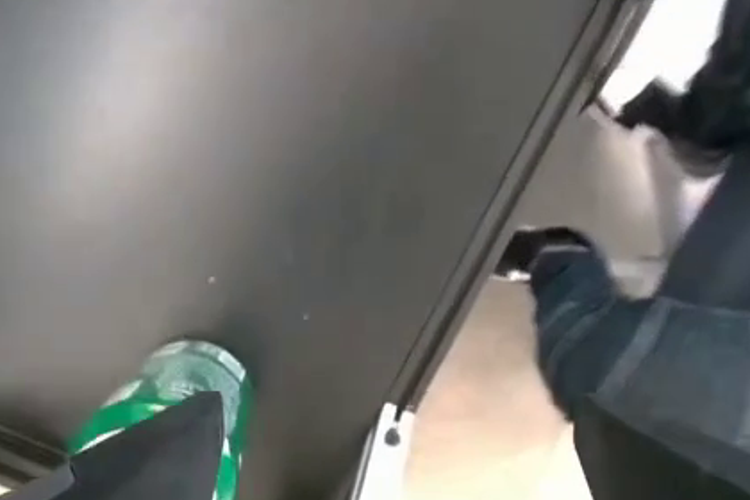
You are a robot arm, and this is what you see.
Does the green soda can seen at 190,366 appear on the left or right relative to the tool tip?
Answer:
left
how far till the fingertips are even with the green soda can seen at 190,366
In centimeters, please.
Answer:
18.0
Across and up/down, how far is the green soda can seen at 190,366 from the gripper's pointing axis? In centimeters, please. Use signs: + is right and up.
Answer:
-9.2, -7.3
